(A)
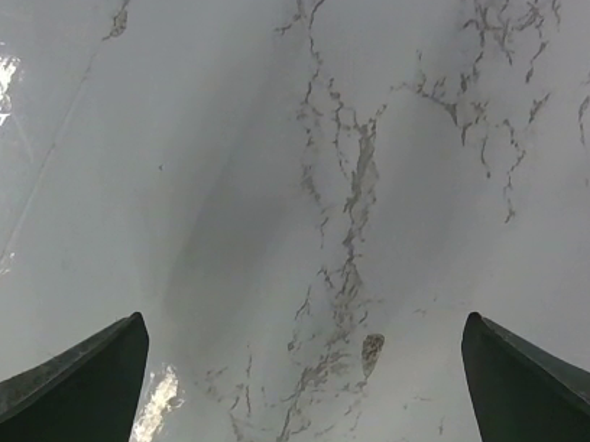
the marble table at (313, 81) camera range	161mm
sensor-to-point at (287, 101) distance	161mm
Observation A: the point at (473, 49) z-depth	166mm
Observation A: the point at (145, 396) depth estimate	174mm
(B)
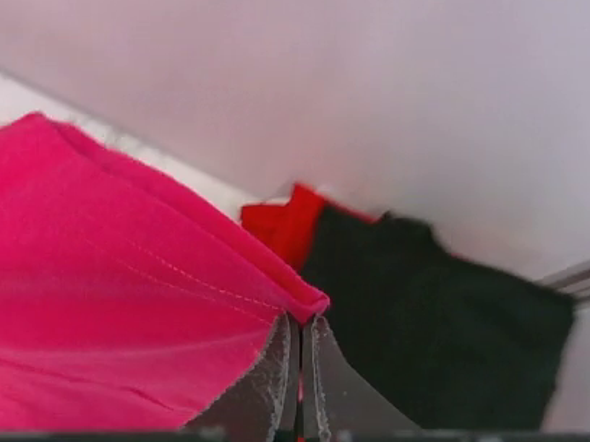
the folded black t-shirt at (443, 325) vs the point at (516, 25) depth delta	106mm
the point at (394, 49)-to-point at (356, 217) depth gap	109mm
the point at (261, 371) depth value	103mm
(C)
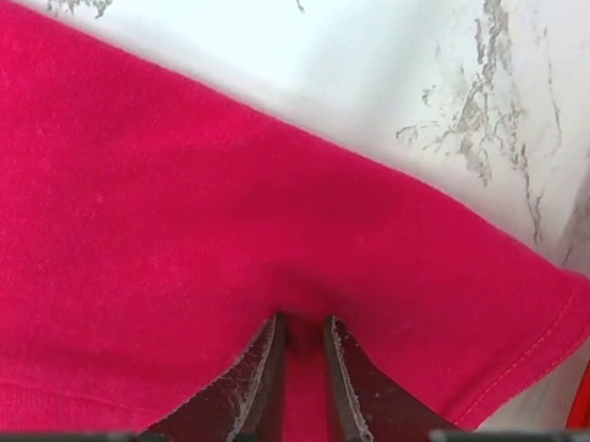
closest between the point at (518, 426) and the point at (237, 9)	the point at (237, 9)
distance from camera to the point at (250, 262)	146mm
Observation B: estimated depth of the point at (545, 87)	357mm
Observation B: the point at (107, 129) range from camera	534mm
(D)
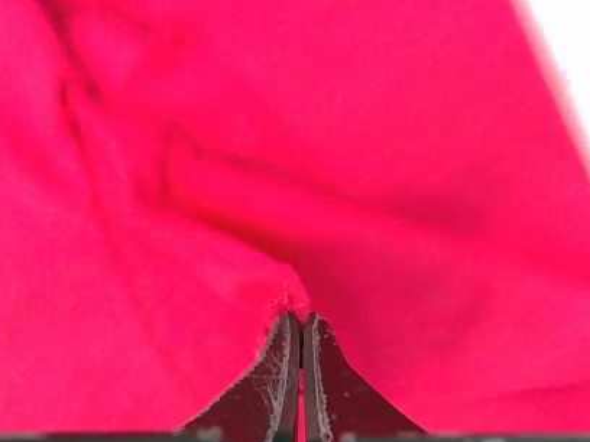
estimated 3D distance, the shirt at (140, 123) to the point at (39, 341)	77mm
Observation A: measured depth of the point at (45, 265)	161mm
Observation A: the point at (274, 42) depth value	157mm
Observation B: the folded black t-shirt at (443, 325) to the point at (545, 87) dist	189mm
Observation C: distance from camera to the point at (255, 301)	148mm
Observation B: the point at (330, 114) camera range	436mm
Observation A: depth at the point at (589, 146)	178mm
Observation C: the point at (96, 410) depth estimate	144mm
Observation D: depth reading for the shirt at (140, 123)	173mm
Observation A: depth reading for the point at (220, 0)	153mm
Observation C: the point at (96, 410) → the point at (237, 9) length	107mm
